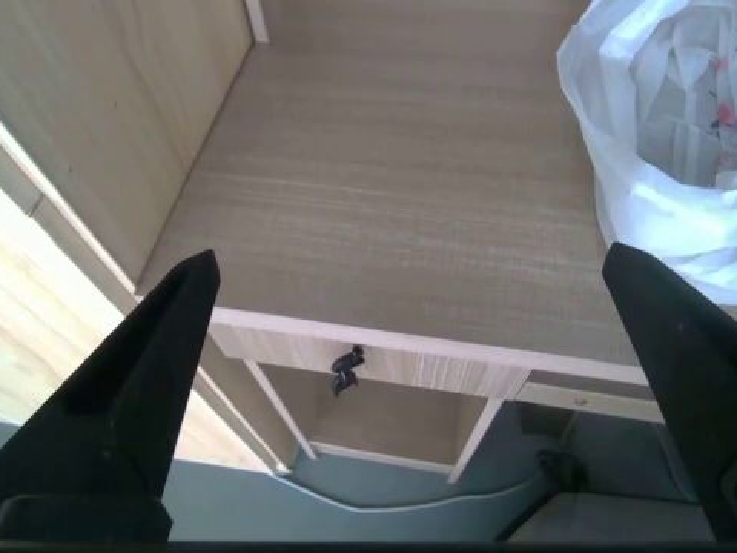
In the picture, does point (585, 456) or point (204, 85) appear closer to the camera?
point (204, 85)

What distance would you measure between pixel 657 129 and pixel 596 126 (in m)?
0.09

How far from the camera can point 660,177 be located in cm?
30.3

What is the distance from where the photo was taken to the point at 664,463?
2.939 feet

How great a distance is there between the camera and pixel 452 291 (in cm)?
36.2

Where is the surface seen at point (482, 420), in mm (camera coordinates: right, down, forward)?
(130, 163, 570)

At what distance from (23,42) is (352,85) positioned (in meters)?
0.29

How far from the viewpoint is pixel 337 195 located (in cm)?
41.1

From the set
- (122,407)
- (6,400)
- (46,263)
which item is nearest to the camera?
(122,407)

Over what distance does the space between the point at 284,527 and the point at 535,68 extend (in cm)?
80.0

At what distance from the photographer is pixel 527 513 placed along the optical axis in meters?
0.86

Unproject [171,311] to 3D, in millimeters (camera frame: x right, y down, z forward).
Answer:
(-40, 7, 100)

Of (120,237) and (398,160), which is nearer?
(120,237)

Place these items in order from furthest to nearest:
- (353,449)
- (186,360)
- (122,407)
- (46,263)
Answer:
(353,449)
(46,263)
(186,360)
(122,407)

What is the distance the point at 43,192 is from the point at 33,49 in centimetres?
7.3

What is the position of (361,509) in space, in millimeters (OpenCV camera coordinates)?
(-12, 407, 873)

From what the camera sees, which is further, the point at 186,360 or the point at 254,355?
the point at 254,355

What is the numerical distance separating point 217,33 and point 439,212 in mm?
255

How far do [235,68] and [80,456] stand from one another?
1.582 ft

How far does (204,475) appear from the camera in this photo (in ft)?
2.98

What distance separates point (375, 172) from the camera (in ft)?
1.39

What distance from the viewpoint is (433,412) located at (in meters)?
0.85

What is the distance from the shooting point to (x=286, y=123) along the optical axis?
45.7 cm
